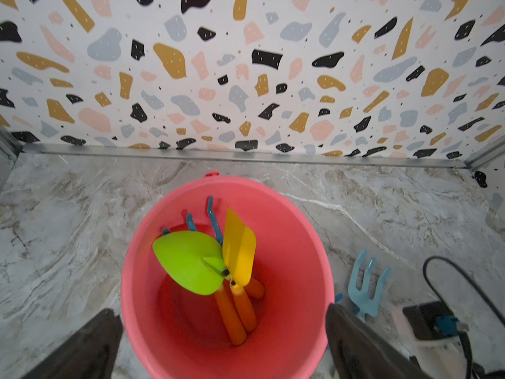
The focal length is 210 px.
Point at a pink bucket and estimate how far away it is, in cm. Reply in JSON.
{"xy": [301, 230], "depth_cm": 24.9}
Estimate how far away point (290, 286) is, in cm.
27.6
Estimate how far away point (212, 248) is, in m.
0.281
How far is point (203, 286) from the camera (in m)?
0.260
